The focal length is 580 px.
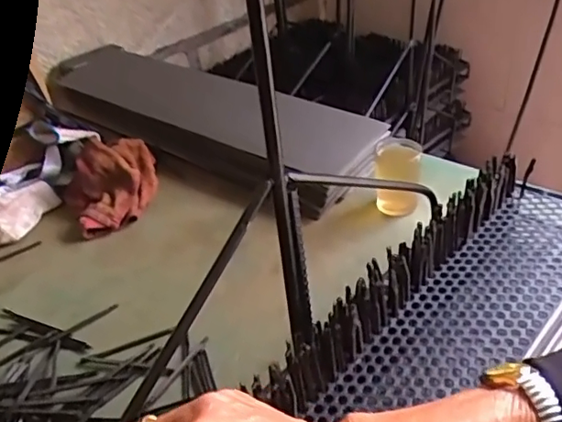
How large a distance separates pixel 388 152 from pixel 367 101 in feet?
2.215

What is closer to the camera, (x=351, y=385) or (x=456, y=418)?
(x=456, y=418)

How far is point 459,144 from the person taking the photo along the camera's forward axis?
1.577 metres

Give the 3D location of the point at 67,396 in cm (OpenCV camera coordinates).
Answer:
(-20.2, 17.6, 54.6)

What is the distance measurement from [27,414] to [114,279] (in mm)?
188

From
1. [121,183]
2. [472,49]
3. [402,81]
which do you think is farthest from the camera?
[472,49]

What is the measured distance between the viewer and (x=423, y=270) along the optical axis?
495mm

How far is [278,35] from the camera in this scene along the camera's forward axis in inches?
58.37

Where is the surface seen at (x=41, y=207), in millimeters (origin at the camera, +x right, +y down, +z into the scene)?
(-342, -5, 823)

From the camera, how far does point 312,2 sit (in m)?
1.755

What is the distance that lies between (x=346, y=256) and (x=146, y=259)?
0.808 ft

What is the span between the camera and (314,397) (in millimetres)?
424

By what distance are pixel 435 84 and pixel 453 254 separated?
89.5cm

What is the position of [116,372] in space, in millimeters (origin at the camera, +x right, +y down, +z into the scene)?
(-162, 160, 568)

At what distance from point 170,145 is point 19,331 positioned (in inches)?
15.36

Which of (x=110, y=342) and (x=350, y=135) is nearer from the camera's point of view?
(x=110, y=342)

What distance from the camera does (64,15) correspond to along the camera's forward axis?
115.4 centimetres

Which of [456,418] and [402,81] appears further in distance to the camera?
[402,81]

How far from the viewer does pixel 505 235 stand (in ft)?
1.809

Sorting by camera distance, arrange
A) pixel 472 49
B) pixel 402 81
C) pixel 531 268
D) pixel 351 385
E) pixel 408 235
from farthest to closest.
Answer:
1. pixel 472 49
2. pixel 402 81
3. pixel 408 235
4. pixel 531 268
5. pixel 351 385

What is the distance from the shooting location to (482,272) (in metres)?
0.515

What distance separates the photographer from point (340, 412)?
0.416 m

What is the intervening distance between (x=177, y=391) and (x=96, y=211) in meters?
0.320
